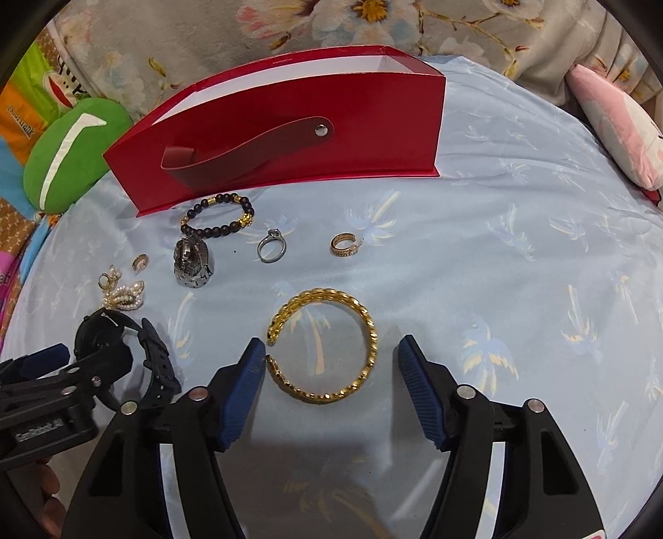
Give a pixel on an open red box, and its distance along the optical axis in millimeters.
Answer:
(289, 128), 165 millimeters

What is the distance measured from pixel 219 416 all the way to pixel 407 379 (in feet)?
0.26

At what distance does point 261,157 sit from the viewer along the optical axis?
0.571ft

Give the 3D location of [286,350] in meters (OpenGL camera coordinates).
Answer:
(-0.025, -0.037, -0.129)

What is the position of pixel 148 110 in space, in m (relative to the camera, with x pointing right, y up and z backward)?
(-0.480, 0.435, -0.426)

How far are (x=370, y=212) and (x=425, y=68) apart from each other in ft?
0.51

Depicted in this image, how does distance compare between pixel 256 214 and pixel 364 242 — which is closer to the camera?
pixel 364 242

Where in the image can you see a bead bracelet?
(219, 216)

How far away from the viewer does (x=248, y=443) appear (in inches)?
4.03

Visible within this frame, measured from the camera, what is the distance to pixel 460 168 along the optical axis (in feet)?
0.67

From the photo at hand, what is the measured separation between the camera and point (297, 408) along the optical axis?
11.2 cm

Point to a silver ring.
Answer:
(272, 246)

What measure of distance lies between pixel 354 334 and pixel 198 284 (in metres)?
0.11

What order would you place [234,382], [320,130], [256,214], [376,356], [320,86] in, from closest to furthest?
[234,382]
[376,356]
[320,86]
[320,130]
[256,214]

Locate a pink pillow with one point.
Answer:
(617, 124)

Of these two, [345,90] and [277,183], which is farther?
[277,183]

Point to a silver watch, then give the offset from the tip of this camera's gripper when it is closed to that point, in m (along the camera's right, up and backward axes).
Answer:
(192, 261), offset (-0.099, 0.049, -0.030)

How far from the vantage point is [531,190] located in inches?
7.18

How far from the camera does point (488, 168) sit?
0.20 meters

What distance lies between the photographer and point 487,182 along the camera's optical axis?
0.19 metres

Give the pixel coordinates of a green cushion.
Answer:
(70, 157)

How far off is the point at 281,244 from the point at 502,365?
0.510 feet

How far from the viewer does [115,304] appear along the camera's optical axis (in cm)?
15.3
